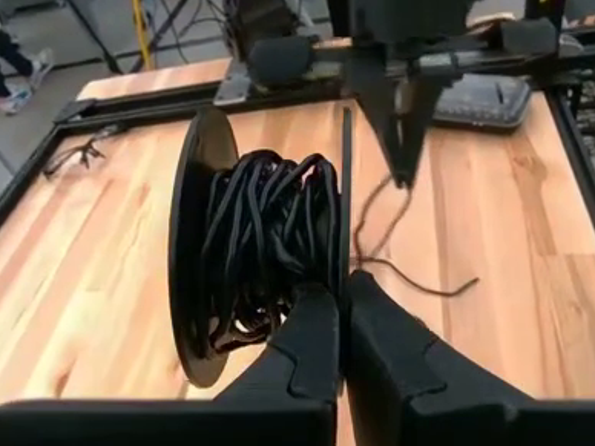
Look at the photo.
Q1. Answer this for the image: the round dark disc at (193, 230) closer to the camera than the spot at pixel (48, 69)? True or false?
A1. true

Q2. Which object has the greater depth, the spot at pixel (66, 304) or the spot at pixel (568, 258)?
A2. the spot at pixel (66, 304)

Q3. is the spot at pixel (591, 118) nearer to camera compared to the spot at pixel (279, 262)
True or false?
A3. false

